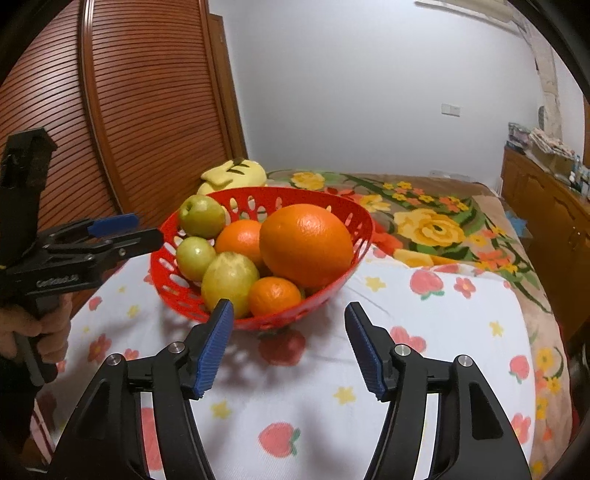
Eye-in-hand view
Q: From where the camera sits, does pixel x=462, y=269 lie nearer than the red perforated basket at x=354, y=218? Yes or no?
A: no
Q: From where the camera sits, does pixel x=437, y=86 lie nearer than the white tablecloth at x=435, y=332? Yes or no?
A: no
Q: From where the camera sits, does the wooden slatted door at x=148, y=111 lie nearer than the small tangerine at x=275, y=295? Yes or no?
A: no
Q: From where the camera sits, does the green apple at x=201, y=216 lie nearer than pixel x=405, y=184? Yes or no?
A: yes
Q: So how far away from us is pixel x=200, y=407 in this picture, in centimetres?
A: 16.6 centimetres
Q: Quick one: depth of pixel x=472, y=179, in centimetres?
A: 149.0 centimetres
